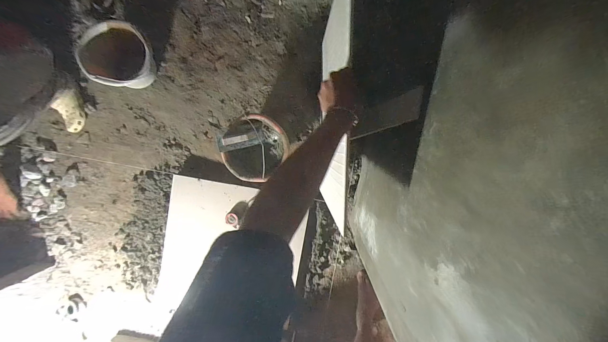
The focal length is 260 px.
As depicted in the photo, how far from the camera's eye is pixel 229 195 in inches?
44.00

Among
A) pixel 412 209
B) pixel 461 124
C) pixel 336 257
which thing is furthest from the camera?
pixel 336 257

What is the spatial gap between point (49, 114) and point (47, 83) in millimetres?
139

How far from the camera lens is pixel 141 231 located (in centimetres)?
114.5

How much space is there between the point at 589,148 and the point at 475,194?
136 millimetres

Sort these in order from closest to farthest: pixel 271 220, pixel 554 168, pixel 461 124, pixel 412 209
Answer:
pixel 554 168, pixel 461 124, pixel 412 209, pixel 271 220

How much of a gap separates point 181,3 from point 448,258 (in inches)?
50.69

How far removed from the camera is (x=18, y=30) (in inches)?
35.08

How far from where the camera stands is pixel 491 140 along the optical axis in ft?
1.043

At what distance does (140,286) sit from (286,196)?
81.0 cm

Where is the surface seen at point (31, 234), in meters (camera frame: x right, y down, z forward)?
(-1.237, 0.291, 1.166)

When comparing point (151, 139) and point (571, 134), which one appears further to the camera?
point (151, 139)

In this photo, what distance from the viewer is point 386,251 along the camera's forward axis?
0.598 meters

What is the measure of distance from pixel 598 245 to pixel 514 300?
0.302ft

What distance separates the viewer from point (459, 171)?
0.375m

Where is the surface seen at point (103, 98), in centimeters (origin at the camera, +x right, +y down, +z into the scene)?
(-86.3, -31.2, 110.4)

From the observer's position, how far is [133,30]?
936mm

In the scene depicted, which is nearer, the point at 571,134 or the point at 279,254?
the point at 571,134

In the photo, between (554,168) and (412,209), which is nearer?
(554,168)

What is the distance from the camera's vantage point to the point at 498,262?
273 mm

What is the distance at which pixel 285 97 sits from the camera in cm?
110.8

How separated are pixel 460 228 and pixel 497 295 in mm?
98

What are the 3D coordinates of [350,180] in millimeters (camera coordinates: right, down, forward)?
(201, 43, 1113)
